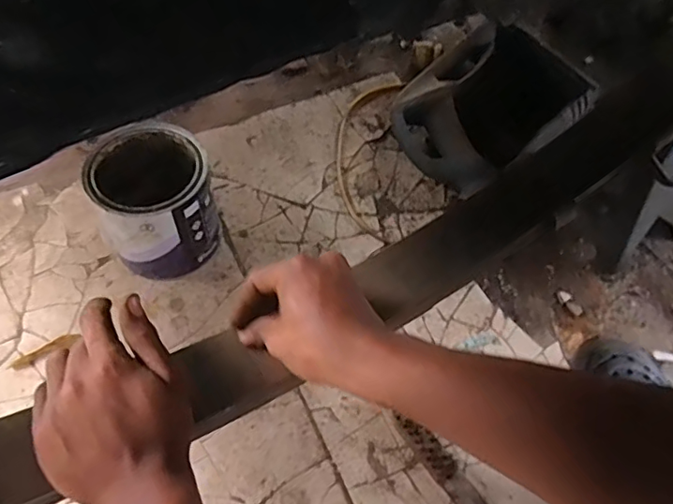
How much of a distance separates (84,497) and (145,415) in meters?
0.07

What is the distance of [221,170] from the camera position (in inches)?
33.49

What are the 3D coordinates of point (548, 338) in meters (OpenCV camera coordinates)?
(0.290, 0.118, 0.752)

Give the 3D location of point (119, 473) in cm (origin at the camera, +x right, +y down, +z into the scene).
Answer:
(-13.6, 13.9, 34.6)

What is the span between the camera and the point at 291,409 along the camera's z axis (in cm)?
67.5

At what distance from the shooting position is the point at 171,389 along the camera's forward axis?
36.8 cm

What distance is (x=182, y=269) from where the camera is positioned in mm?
752

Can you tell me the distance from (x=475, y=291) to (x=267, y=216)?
32.1 cm

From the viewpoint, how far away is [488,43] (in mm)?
861

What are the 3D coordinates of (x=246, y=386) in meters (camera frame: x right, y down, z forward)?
(-0.071, 0.107, 0.438)

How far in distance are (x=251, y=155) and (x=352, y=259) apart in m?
0.24

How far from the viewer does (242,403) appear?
430mm

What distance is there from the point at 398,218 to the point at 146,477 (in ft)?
1.87

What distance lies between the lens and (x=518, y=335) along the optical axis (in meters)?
0.75

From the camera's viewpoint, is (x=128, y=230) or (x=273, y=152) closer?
(x=128, y=230)

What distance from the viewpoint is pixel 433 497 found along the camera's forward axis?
2.067 feet

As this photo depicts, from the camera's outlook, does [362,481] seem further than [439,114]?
No

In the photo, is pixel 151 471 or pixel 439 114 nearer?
pixel 151 471

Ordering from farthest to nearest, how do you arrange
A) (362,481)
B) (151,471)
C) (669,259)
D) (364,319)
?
1. (669,259)
2. (362,481)
3. (364,319)
4. (151,471)

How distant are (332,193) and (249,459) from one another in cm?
39.9

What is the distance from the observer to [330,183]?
33.57 inches

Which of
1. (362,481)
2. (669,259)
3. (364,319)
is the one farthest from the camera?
(669,259)
